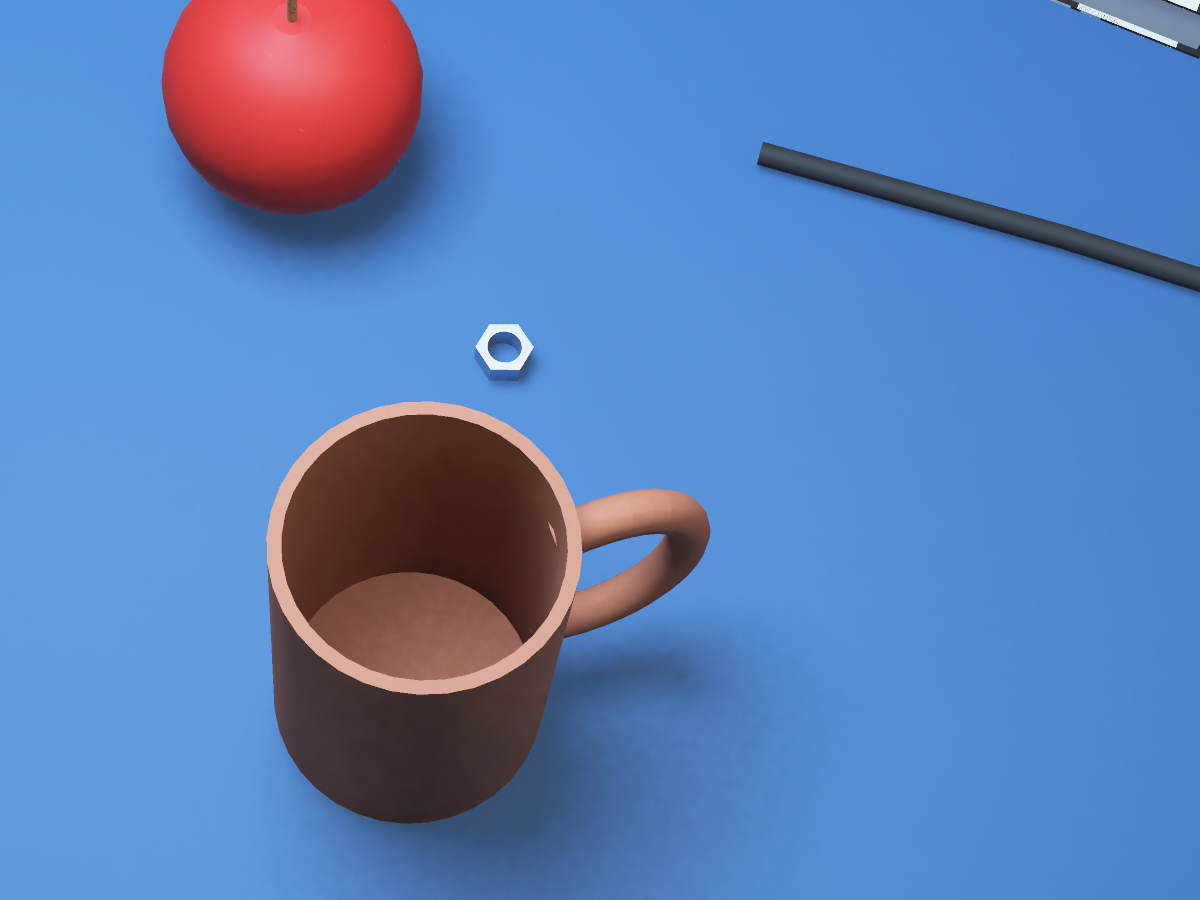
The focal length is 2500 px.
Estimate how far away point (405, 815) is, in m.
0.585
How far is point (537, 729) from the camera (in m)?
0.592
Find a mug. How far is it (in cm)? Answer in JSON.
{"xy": [440, 596], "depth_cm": 61.1}
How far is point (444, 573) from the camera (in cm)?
61.1
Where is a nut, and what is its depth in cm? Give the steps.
Position in the image: (506, 337)
Edges: (475, 352), (532, 352)
Size in pixels = 532 − 475 = 57 px
Real size ≈ 1.5 cm
Depth = focal length × real size ÷ size in pixels = 2500 × 1.5 ÷ 57 = 65.8 cm
